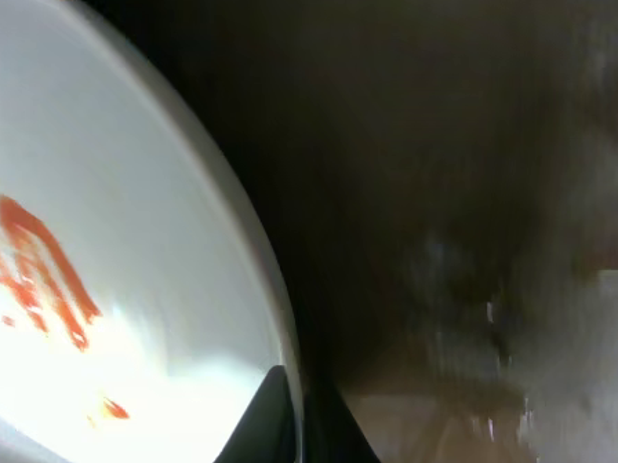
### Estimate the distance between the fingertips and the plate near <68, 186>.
0.075 meters, roughly.

